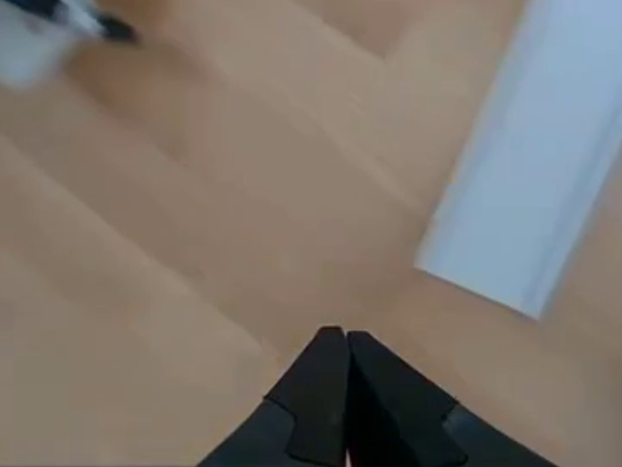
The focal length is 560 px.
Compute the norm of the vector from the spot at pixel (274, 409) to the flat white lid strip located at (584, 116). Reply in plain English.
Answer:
Just about 19.8 cm.
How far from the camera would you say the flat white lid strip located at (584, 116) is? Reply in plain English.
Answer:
Maybe 22.1 cm.
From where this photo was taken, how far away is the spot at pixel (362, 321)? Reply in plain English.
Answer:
The camera is 24.3 cm from the spot at pixel (362, 321).
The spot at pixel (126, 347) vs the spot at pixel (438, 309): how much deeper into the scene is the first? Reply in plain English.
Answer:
The spot at pixel (126, 347) is farther by 3.6 cm.
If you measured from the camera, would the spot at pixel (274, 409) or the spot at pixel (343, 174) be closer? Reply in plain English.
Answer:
The spot at pixel (274, 409) is nearer the lens.
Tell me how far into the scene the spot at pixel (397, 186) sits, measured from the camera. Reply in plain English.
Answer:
It's roughly 23.9 cm from the lens.
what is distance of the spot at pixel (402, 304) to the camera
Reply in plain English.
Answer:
Approximately 23.9 cm.
